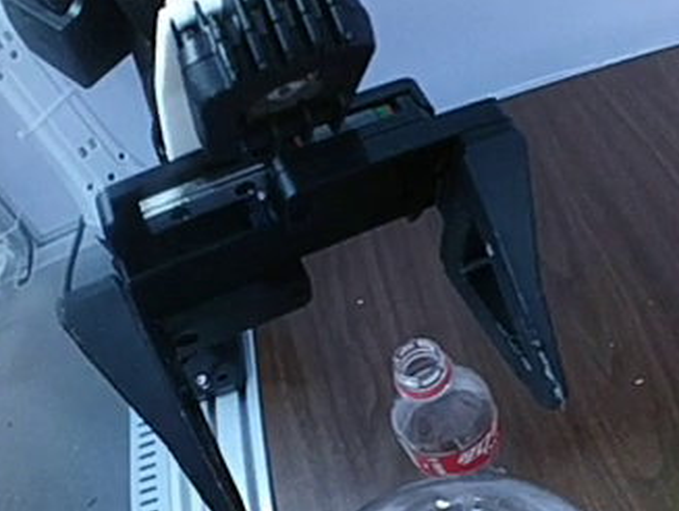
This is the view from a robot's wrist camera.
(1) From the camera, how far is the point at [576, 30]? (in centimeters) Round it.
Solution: 74 cm
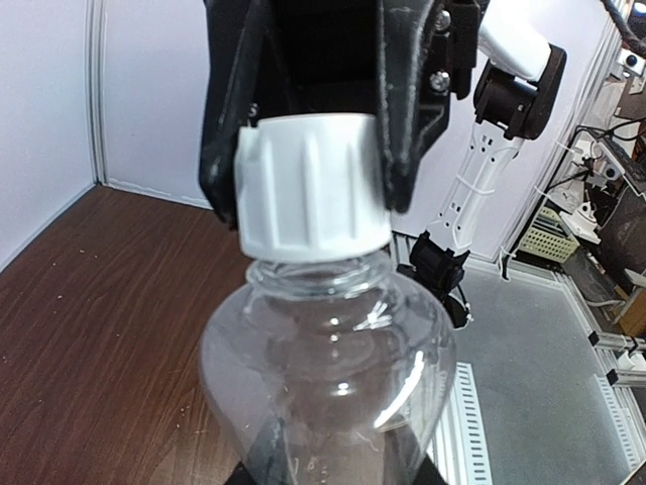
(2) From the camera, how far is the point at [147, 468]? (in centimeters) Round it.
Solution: 28 cm
